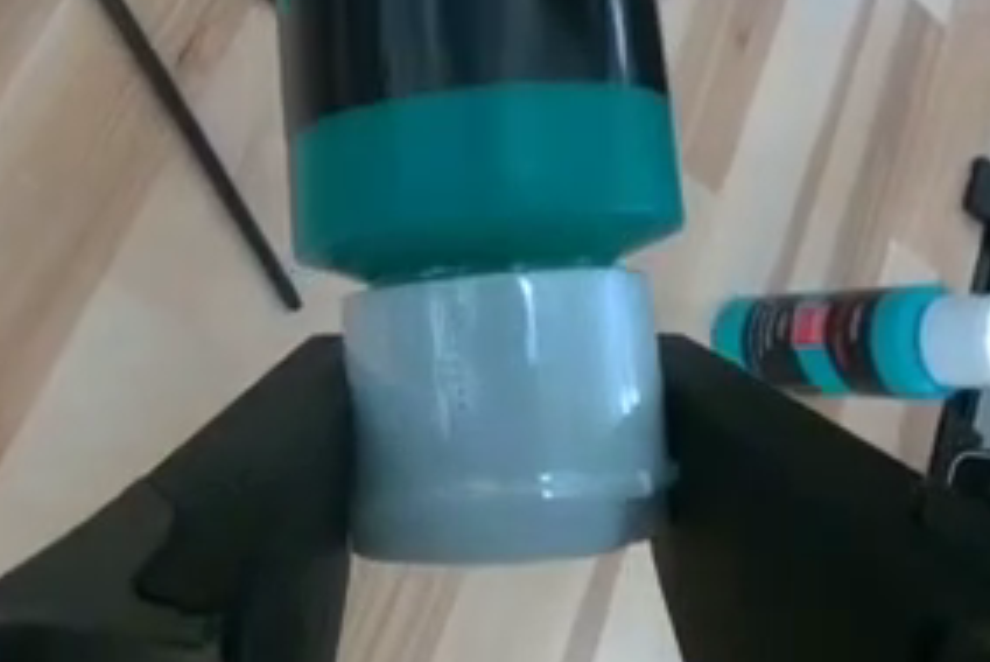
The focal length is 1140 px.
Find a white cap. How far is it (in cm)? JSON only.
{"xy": [981, 327], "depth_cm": 30.9}
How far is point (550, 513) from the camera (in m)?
0.083
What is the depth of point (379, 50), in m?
0.086
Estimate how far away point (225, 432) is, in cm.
8.0
